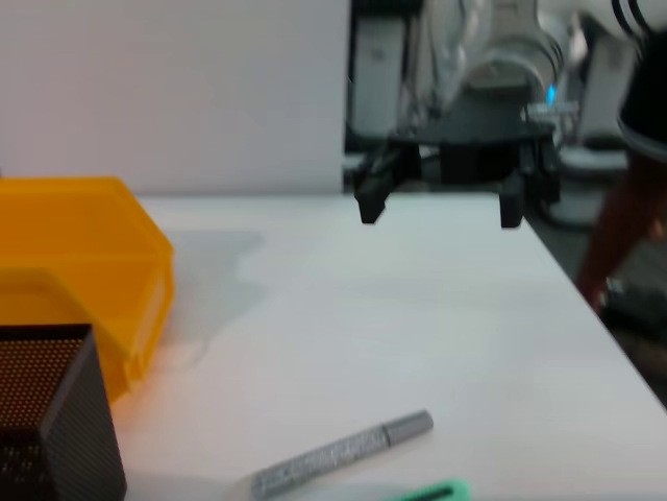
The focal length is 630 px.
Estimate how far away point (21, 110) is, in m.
0.69
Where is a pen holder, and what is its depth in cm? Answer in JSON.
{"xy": [52, 419], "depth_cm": 25.3}
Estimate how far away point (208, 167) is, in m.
0.73
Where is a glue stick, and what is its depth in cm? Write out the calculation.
Pixel: (344, 452)
Edges: (332, 443), (342, 467)
Apparent span = √((342 − 332)² + (467 − 443)²) = 26 px
Real span ≈ 1.4 cm
Distance = focal length × real span / apparent span = 630 × 1.4 / 26 = 33.9 cm
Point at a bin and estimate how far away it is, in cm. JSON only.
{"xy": [84, 262], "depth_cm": 46.3}
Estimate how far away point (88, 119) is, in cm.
70.0
